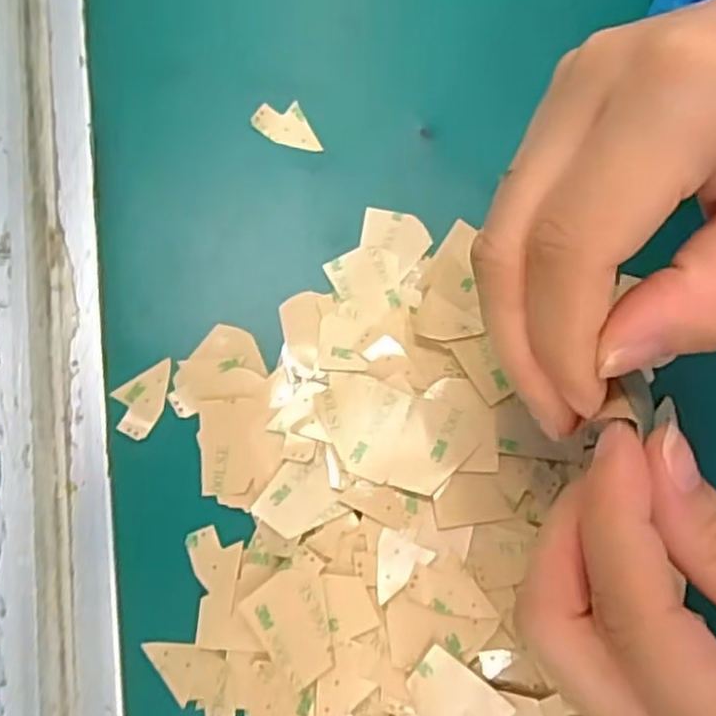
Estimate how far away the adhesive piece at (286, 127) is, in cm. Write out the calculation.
Endpoints: (251, 125), (320, 141)
Physical size ~ 2.5 cm
Size in the image = sqrt((320 - 251)**2 + (141 - 125)**2) = 71 px
Focal length ~ 760 px
Distance from the camera = focal length * physical size / size in the image = 760 * 2.5 / 71 = 26.8 cm
